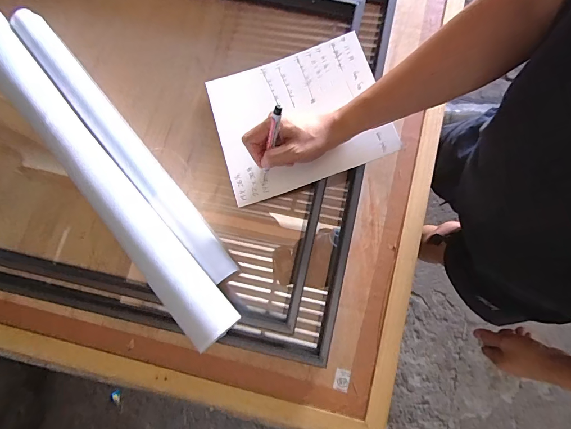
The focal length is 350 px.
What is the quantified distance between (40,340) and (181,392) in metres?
0.209

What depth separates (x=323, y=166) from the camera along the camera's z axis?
0.484 meters

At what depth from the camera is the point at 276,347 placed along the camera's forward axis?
0.463 meters

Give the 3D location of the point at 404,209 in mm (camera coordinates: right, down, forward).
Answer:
(177, -7, 517)

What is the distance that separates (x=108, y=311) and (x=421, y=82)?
0.491m

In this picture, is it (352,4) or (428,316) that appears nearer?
(352,4)

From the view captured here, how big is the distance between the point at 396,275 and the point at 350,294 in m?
0.071

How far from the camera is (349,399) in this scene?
47.9cm

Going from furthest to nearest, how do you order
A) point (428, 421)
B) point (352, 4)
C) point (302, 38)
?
point (428, 421)
point (302, 38)
point (352, 4)

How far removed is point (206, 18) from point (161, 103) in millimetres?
180

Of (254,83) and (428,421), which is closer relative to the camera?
(254,83)

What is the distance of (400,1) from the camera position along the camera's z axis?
1.895ft

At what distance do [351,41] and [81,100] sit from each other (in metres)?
0.402

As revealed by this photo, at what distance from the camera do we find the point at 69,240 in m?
0.507

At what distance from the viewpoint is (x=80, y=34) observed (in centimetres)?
56.5

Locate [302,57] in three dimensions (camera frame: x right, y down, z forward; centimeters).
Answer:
(2.5, -24.0, 53.1)

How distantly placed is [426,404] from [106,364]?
3.649 feet

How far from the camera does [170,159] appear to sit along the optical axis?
1.736ft

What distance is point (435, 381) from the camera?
1205 millimetres

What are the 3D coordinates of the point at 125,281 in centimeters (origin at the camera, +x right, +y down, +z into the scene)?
(-22.3, 9.3, 48.6)

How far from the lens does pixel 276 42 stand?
608 mm

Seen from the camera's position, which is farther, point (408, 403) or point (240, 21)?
point (408, 403)

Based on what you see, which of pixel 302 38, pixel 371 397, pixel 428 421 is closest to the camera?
pixel 371 397
